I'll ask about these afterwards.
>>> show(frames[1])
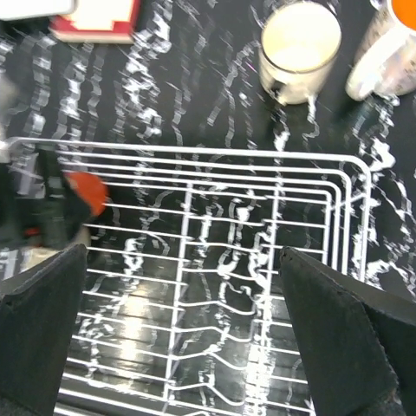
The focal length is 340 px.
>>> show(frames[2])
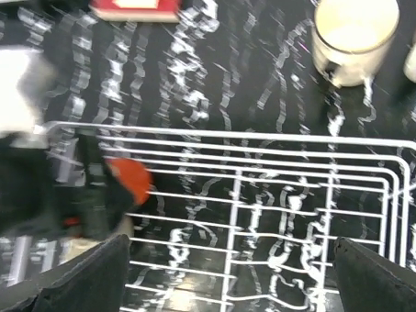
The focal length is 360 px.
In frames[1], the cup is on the right.
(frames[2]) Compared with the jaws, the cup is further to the right in the image.
